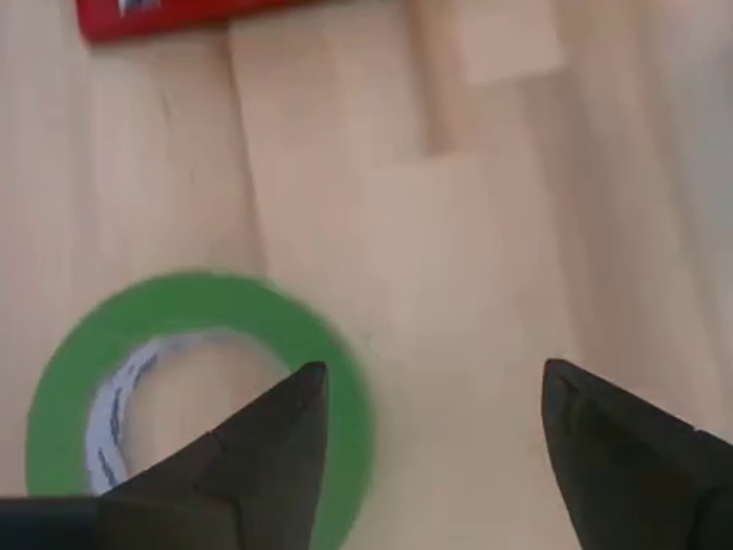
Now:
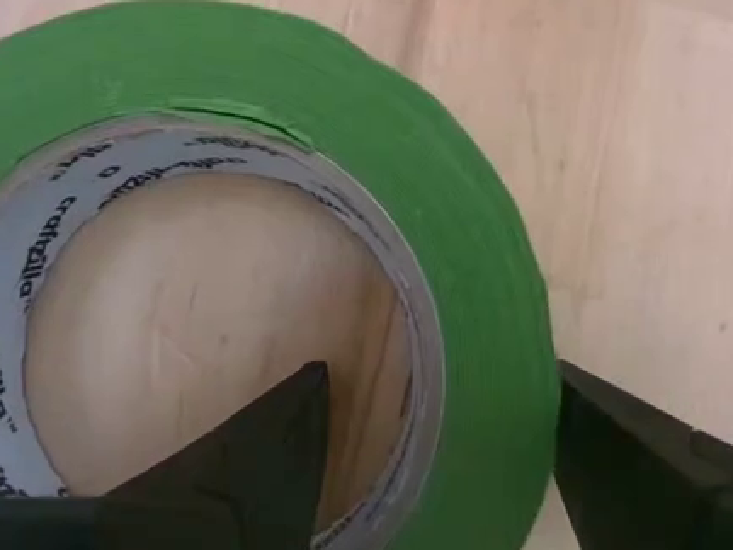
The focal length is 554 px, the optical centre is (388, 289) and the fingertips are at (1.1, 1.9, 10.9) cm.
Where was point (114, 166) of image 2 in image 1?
[132, 365]
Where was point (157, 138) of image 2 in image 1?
[147, 353]
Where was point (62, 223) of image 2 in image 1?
[119, 401]
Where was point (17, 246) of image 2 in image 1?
[105, 421]
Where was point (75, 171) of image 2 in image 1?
[118, 375]
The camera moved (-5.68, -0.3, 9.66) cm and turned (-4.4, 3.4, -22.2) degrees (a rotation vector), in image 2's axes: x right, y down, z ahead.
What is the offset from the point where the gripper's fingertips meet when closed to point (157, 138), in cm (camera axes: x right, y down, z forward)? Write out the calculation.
In image 1: (147, 353)
Lens distortion: small
With the camera's turn undone = (147, 353) rotated by (4.4, -3.4, 22.2) degrees = (109, 208)
Disparity in y = 208 − 138 = 70 px
Pixels from centre = 208 − 289 = -81 px
Depth = (focal length × move down − pixels from centre × move ahead) / disparity = (554 × (-0.3) − (-81) × 9.66) / 70 = (-166.2 − (-782.46)) / 70 = 616.26 / 70 = 8.8 cm
Right of the camera = (x − centre x) × depth / focal length = (157 − 388) × 8.8 / 554 = -3.7 cm
Down from the camera = (y − centre y) × depth / focal length = (138 − 289) × 8.8 / 554 = -2.4 cm
Offset = (right, down, depth) − fingertips = (-3.7, -2.4, 8.8) − (1.1, 1.9, 10.9) = (-4.8, -4.3, -2.1) cm
If I closed now, would that point be between the fingertips? no
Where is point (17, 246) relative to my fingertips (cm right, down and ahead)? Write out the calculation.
In image 1: (105, 421)
Lens distortion: small, but the parallax is too slight for a reliable depth
Depth by eye ≈ 9.8 cm
Right of the camera = (x − centre x) × depth / focal length = (17 − 388) × 9.8 / 554 = -6.6 cm
Down from the camera = (y − centre y) × depth / focal length = (246 − 289) × 9.8 / 554 = -0.8 cm
Offset = (right, down, depth) − fingertips = (-6.6, -0.8, 9.8) − (1.1, 1.9, 10.9) = (-7.7, -2.7, -1.1) cm
If I closed now, would that point be between the fingertips? no
